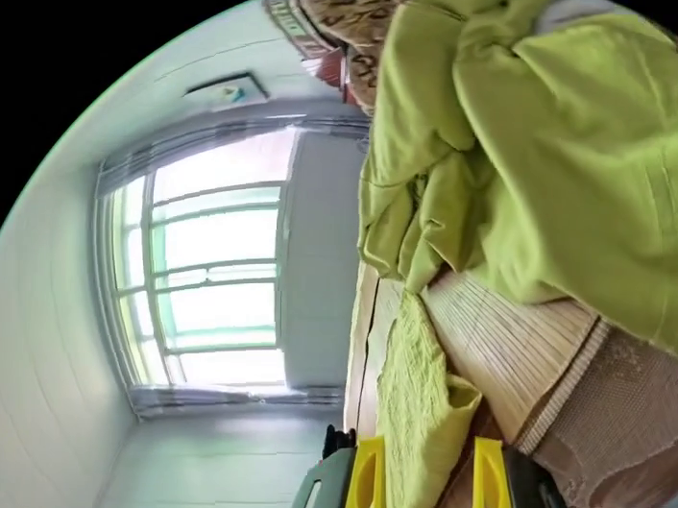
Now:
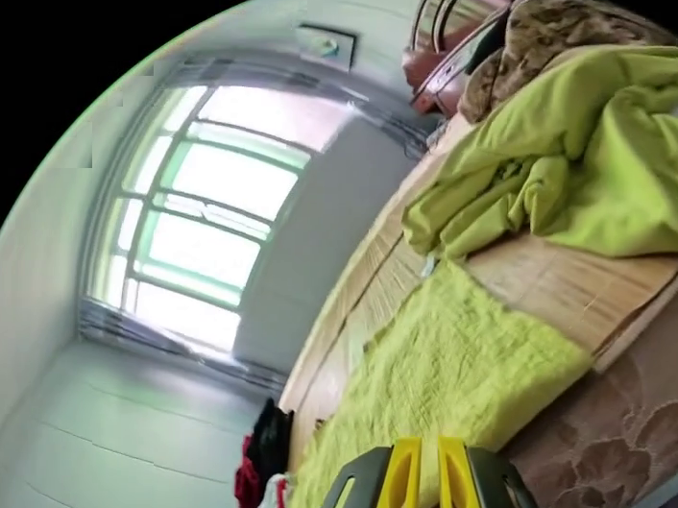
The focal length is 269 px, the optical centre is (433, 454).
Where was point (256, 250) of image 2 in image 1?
[272, 288]
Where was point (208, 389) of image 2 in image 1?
[278, 422]
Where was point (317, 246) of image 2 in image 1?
[326, 263]
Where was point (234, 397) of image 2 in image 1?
[304, 421]
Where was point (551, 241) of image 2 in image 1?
[474, 279]
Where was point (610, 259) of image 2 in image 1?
[523, 307]
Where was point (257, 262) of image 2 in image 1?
[277, 298]
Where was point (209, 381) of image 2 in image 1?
[276, 415]
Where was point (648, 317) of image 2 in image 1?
[560, 399]
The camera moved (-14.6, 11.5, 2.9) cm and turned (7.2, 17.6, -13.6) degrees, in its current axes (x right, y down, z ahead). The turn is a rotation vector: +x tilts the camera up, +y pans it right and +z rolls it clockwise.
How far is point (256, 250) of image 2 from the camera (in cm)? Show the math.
In image 1: (272, 288)
Lens distortion: too large to triangulate
Depth by eye ~ 197.6 cm
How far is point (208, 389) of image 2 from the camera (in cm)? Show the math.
In image 1: (278, 422)
Lens distortion: too large to triangulate
Depth by eye ~ 245.8 cm
